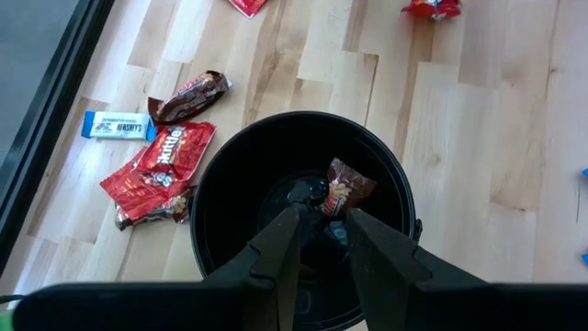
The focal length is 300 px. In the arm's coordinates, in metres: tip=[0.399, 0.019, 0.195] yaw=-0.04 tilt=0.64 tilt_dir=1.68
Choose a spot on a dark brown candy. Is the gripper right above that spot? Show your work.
Dark brown candy: at (203, 91)
Spot straight below the gripper: (328, 242)
Gap right in the picture ≈ -0.134 m
Gap up in the picture ≈ 0.162 m
Picture right, in the arm's axes = (cos(yaw), sin(yaw)) = (cos(-0.04), sin(-0.04)) = (0.999, -0.040)
Picture up, in the arm's axes = (-sin(yaw), cos(yaw)) = (0.040, 0.999)
Move = gap right × picture right + gap up × picture up = -0.134 × (0.999, -0.040) + 0.162 × (0.040, 0.999) = (-0.127, 0.167) m
Target = tip + move = (0.399, 0.019) + (-0.127, 0.167) = (0.272, 0.186) m
Distance to move = √((-0.127)² + 0.167²) = 0.210 m
Lined up (within 0.02 m)? 0.210 ≥ 0.02, so no
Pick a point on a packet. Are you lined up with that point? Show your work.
Packet: at (352, 187)
Spot straight below the gripper: (328, 242)
Gap right in the picture ≈ 0.020 m
Gap up in the picture ≈ 0.040 m
Picture right, in the arm's axes = (cos(yaw), sin(yaw)) = (cos(-0.04), sin(-0.04)) = (0.999, -0.040)
Picture up, in the arm's axes = (-sin(yaw), cos(yaw)) = (0.040, 0.999)
Move = gap right × picture right + gap up × picture up = 0.020 × (0.999, -0.040) + 0.040 × (0.040, 0.999) = (0.022, 0.039) m
Target = tip + move = (0.399, 0.019) + (0.022, 0.039) = (0.421, 0.058) m
Distance to move = √(0.022² + 0.039²) = 0.045 m
Lined up (within 0.02 m)? 0.045 ≥ 0.02, so no
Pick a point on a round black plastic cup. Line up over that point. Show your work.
Round black plastic cup: at (285, 148)
Spot straight below the gripper: (328, 242)
Gap right in the picture ≈ -0.035 m
Gap up in the picture ≈ 0.075 m
Picture right, in the arm's axes = (cos(yaw), sin(yaw)) = (cos(-0.04), sin(-0.04)) = (0.999, -0.040)
Picture up, in the arm's axes = (-sin(yaw), cos(yaw)) = (0.040, 0.999)
Move = gap right × picture right + gap up × picture up = -0.035 × (0.999, -0.040) + 0.075 × (0.040, 0.999) = (-0.032, 0.076) m
Target = tip + move = (0.399, 0.019) + (-0.032, 0.076) = (0.367, 0.095) m
Distance to move = √((-0.032)² + 0.076²) = 0.082 m
Lined up already (within 0.02 m)? 0.082 ≥ 0.02, so no
